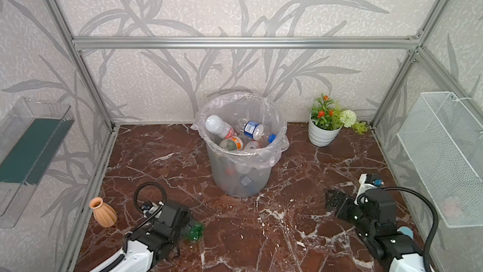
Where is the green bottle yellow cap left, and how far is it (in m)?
(198, 231), 0.876 m
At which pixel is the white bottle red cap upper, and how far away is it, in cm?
(215, 124), 87.2 cm
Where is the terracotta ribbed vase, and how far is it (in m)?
(106, 215), 0.875 m
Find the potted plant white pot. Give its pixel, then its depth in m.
(318, 137), 1.094 m
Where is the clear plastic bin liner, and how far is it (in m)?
(229, 108), 0.936 m
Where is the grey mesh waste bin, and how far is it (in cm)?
(239, 178), 91.8 cm
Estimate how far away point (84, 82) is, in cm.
105.4
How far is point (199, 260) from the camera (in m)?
0.860
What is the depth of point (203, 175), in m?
1.066
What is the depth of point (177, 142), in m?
1.173
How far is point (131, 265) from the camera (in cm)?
54.3
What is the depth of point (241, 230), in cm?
92.7
